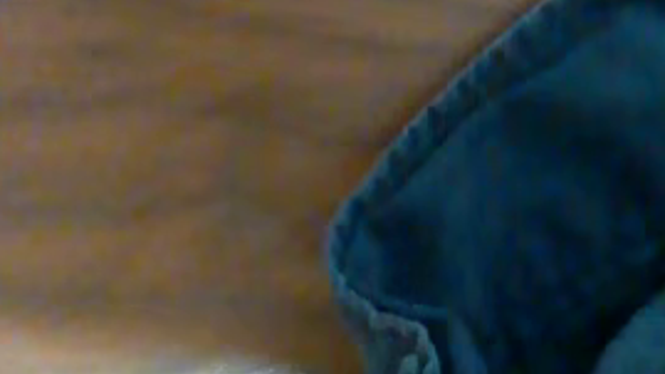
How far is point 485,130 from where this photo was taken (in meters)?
0.094

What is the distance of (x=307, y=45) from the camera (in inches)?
3.68

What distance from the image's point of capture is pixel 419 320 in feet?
0.307

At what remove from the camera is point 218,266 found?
0.098 meters

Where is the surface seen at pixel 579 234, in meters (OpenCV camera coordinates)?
(0.031, 0.006, 0.097)

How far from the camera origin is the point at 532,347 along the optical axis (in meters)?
0.098

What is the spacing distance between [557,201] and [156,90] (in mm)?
47

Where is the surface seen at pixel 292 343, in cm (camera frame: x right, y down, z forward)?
(-0.5, 1.9, 10.1)

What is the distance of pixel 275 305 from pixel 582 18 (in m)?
0.050

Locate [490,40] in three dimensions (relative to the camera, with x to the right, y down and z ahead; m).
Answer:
(0.018, -0.017, 0.093)

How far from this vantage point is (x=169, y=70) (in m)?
0.092

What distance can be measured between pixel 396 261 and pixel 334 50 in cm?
2.5

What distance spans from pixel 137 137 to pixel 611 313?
0.197 feet

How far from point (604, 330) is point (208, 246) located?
5.0 cm

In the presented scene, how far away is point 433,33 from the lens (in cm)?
9.4

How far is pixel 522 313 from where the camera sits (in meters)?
0.097

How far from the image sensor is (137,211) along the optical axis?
0.095 metres

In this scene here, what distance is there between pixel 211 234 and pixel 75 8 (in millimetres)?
27
